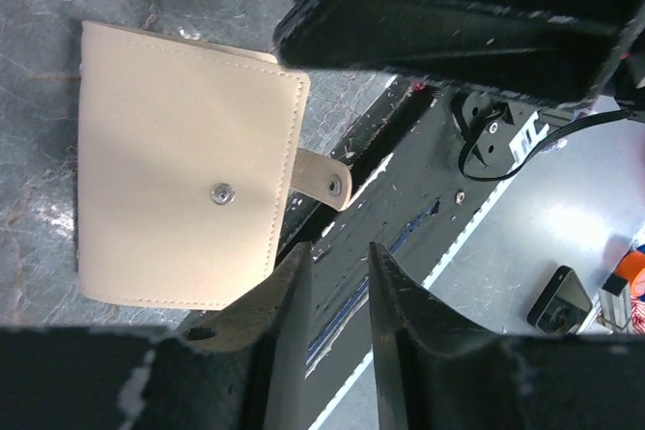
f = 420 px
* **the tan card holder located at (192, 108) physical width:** 7.9 cm
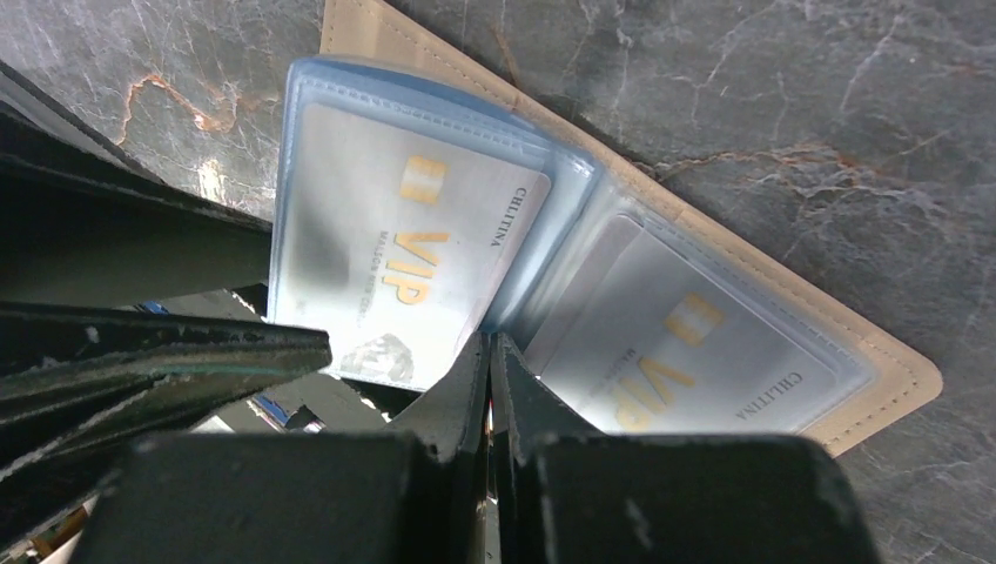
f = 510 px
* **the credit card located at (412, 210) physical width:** 5.5 cm
